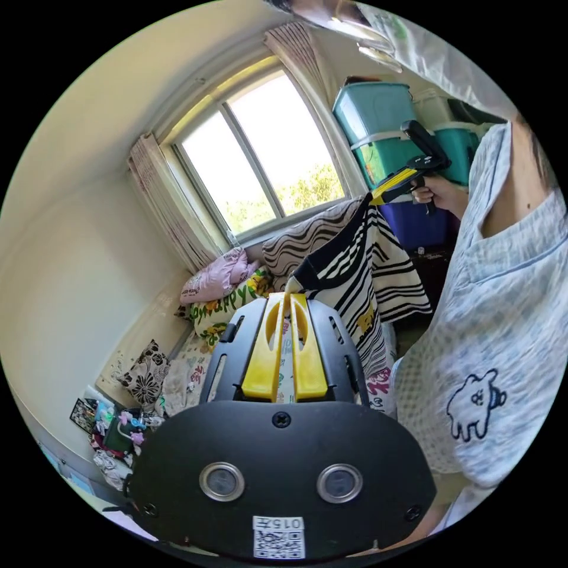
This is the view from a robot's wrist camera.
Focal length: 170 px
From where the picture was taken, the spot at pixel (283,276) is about 144 centimetres away.
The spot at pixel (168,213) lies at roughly 138 centimetres from the camera.
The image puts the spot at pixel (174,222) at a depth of 146 centimetres.
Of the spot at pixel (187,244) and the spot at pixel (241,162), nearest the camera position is the spot at pixel (241,162).
